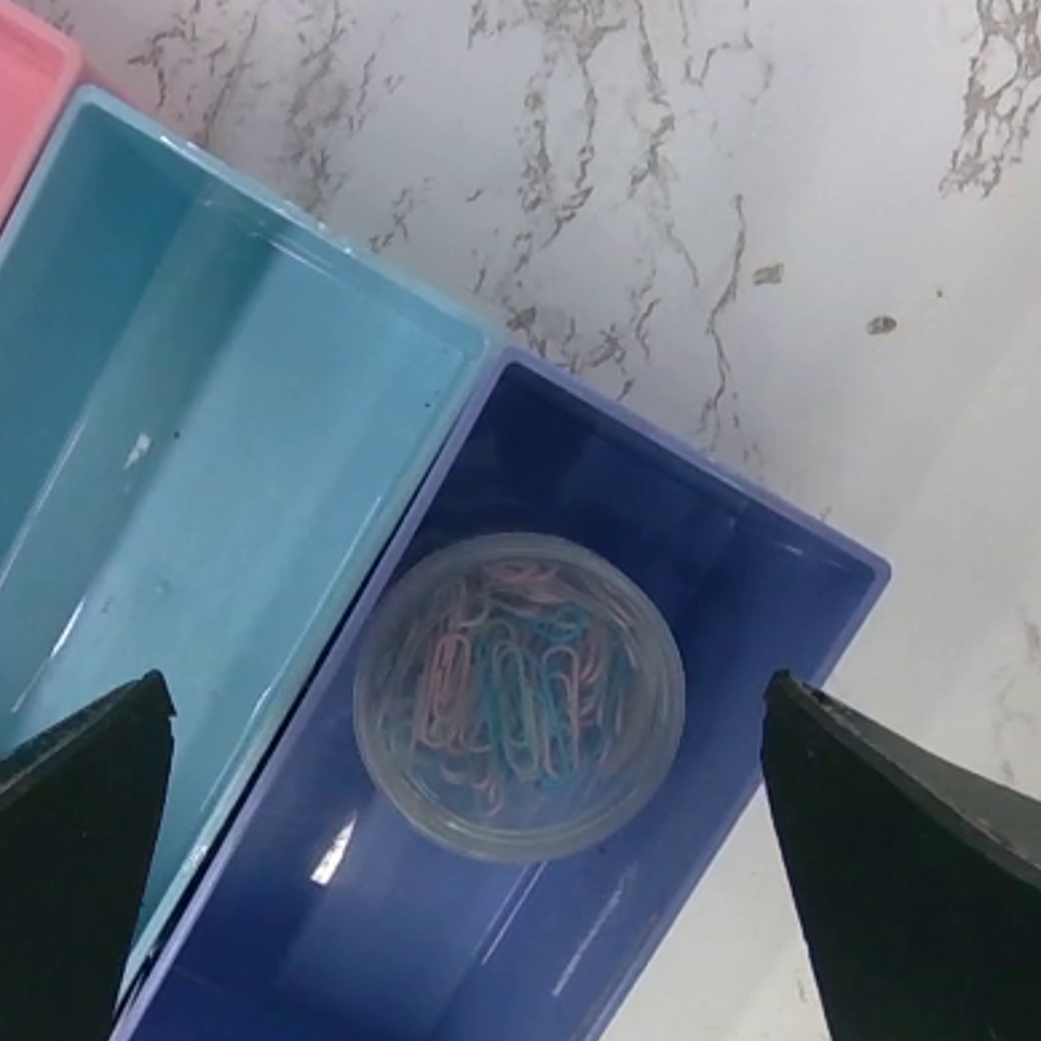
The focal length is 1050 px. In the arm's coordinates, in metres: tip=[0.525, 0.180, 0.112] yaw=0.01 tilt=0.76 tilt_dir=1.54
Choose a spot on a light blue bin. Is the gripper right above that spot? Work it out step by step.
Light blue bin: pixel (175, 432)
Spot straight below the gripper: (456, 645)
Error right in the picture ~ -0.061 m
Error up in the picture ~ 0.042 m
Picture right, in the arm's axes = (cos(yaw), sin(yaw)) = (cos(0.01), sin(0.01)) = (1.000, 0.010)
Picture up, in the arm's axes = (-sin(yaw), cos(yaw)) = (-0.010, 1.000)
Move = error right * picture right + error up * picture up = -0.061 * (1.000, 0.010) + 0.042 * (-0.010, 1.000) = (-0.061, 0.041) m
Goal = tip + move = (0.525, 0.180) + (-0.061, 0.041) = (0.464, 0.221) m
Distance to move = sqrt((-0.061)**2 + 0.041**2) = 0.073 m
Lined up (within 0.02 m)? 0.073 >= 0.02, so no
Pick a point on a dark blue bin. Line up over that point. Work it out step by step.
Dark blue bin: pixel (370, 1007)
Spot straight below the gripper: (456, 645)
Error right in the picture ~ -0.021 m
Error up in the picture ~ -0.096 m
Picture right, in the arm's axes = (cos(yaw), sin(yaw)) = (cos(0.01), sin(0.01)) = (1.000, 0.010)
Picture up, in the arm's axes = (-sin(yaw), cos(yaw)) = (-0.010, 1.000)
Move = error right * picture right + error up * picture up = -0.021 * (1.000, 0.010) + (-0.096) * (-0.010, 1.000) = (-0.020, -0.096) m
Goal = tip + move = (0.525, 0.180) + (-0.020, -0.096) = (0.505, 0.084) m
Distance to move = sqrt((-0.020)**2 + (-0.096)**2) = 0.098 m
Already lined up (within 0.02 m)? 0.098 >= 0.02, so no
